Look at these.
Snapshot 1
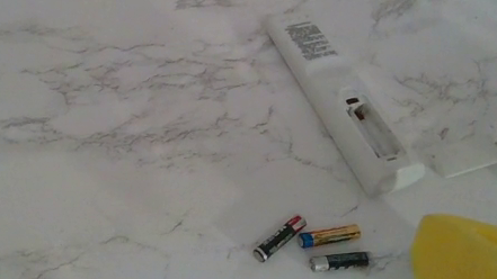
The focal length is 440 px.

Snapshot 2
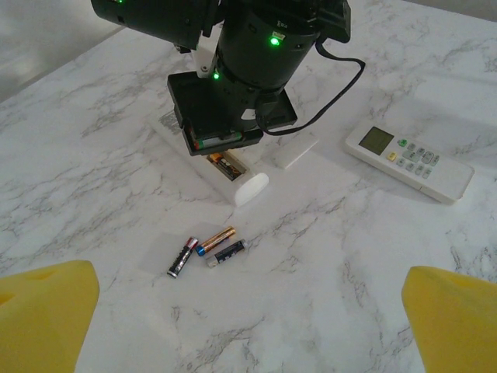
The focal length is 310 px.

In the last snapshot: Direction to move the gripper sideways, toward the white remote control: right.
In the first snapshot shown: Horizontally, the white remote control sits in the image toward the right.
